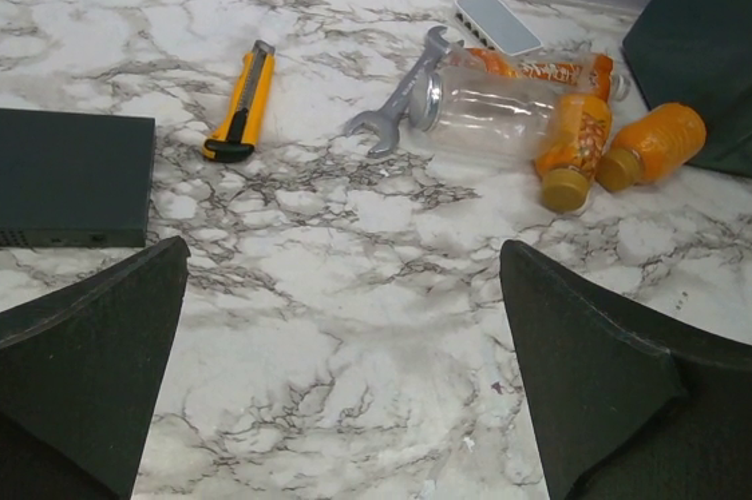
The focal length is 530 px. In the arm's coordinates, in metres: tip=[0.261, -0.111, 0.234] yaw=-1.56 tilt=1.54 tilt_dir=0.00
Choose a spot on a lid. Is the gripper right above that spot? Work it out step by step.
Lid: at (566, 186)
Spot straight below the gripper: (261, 432)
Gap right in the picture ≈ 0.238 m
Gap up in the picture ≈ 0.205 m
Picture right, in the arm's axes = (cos(yaw), sin(yaw)) = (cos(-1.56), sin(-1.56)) = (0.011, -1.000)
Picture up, in the arm's axes = (-sin(yaw), cos(yaw)) = (1.000, 0.011)
Move = gap right × picture right + gap up × picture up = 0.238 × (0.011, -1.000) + 0.205 × (1.000, 0.011) = (0.208, -0.236) m
New position = tip + move = (0.261, -0.111) + (0.208, -0.236) = (0.469, -0.347) m
Length of the move = √(0.208² + (-0.236)²) = 0.315 m
Lined up (within 0.02 m)? 0.315 ≥ 0.02, so no
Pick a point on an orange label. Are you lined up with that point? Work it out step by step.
Orange label: at (584, 118)
Spot straight below the gripper: (261, 432)
Gap right in the picture ≈ 0.259 m
Gap up in the picture ≈ 0.270 m
Picture right, in the arm's axes = (cos(yaw), sin(yaw)) = (cos(-1.56), sin(-1.56)) = (0.011, -1.000)
Picture up, in the arm's axes = (-sin(yaw), cos(yaw)) = (1.000, 0.011)
Move = gap right × picture right + gap up × picture up = 0.259 × (0.011, -1.000) + 0.270 × (1.000, 0.011) = (0.273, -0.256) m
New position = tip + move = (0.261, -0.111) + (0.273, -0.256) = (0.534, -0.367) m
Length of the move = √(0.273² + (-0.256)²) = 0.374 m
Lined up (within 0.02 m)? 0.374 ≥ 0.02, so no
